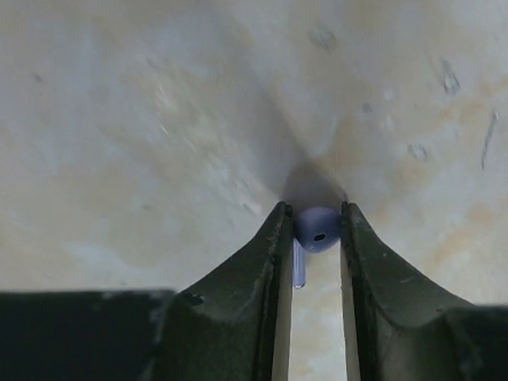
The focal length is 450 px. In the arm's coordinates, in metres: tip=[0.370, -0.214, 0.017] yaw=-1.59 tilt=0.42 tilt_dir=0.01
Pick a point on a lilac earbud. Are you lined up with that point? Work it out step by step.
Lilac earbud: pixel (317, 226)
Spot straight below the gripper: (319, 215)
Offset right in the picture ≈ -0.001 m
Offset up in the picture ≈ 0.000 m
Picture right, in the arm's axes = (cos(yaw), sin(yaw)) = (cos(-1.59), sin(-1.59)) = (-0.019, -1.000)
Picture up, in the arm's axes = (-sin(yaw), cos(yaw)) = (1.000, -0.019)
Move = offset right × picture right + offset up × picture up = -0.001 × (-0.019, -1.000) + 0.000 × (1.000, -0.019) = (0.000, 0.001) m
Target = tip + move = (0.370, -0.214) + (0.000, 0.001) = (0.370, -0.213) m
Distance to move = √(0.000² + 0.001²) = 0.001 m
Lined up (within 0.02 m)? 0.001 < 0.02, so yes
